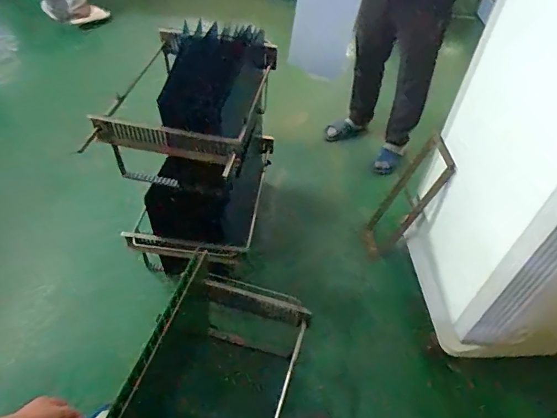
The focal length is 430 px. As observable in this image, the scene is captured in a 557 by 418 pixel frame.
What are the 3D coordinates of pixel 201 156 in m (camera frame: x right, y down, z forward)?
(-0.221, -0.153, 1.251)

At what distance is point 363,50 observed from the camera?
7.039 ft

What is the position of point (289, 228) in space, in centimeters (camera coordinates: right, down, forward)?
(5.0, 8.5, 192.9)

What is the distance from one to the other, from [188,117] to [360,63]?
45.44 inches

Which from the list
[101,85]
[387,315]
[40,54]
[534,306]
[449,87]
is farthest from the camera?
[449,87]

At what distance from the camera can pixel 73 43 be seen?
110.0 cm

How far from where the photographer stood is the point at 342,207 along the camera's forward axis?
6.349 feet

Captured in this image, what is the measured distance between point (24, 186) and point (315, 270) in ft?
3.664

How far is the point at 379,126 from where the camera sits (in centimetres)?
225.0

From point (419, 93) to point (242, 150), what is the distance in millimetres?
1292

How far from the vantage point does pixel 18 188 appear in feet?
4.682

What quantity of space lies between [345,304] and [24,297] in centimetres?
120.0

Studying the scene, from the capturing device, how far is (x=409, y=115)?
86.42 inches

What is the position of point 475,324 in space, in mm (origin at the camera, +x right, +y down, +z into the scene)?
(588, 345, 1291)

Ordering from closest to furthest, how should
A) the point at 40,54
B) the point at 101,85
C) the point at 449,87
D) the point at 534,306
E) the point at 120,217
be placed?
the point at 40,54
the point at 534,306
the point at 101,85
the point at 120,217
the point at 449,87

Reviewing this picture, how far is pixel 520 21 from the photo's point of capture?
45.53 inches

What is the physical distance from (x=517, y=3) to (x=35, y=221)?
164.7 centimetres

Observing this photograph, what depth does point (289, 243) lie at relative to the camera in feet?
6.212

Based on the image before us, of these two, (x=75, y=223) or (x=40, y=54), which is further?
(x=75, y=223)

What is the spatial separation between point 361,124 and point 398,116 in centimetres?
19.1

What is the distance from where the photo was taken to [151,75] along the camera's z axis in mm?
1575

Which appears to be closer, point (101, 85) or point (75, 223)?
point (101, 85)

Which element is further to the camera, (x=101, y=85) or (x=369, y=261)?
(x=369, y=261)
